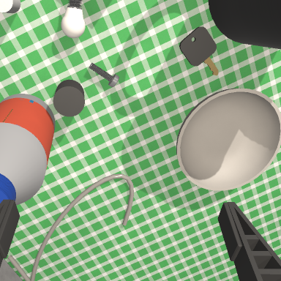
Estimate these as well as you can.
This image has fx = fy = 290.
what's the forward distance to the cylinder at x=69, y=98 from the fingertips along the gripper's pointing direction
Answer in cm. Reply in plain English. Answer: The approach-axis offset between the TCP and the cylinder at x=69, y=98 is 11.6 centimetres.
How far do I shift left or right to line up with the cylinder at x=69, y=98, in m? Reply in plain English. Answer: For the fingers to line up with the cylinder at x=69, y=98, the hand should shift 0.041 metres to the left.
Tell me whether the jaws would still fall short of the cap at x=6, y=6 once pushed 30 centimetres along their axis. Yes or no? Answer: no
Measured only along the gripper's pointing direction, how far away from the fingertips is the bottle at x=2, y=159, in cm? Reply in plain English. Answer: The forward distance from the fingertips along the tool axis to the bottle at x=2, y=159 is 3.1 centimetres.
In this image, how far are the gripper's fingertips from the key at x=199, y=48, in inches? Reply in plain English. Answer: Straight-line range from the fingertips to the key at x=199, y=48: 7.1 inches.
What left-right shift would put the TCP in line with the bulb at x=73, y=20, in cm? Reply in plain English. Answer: The lateral shift required before the jaws line up with the bulb at x=73, y=20 is 3.6 centimetres to the left.
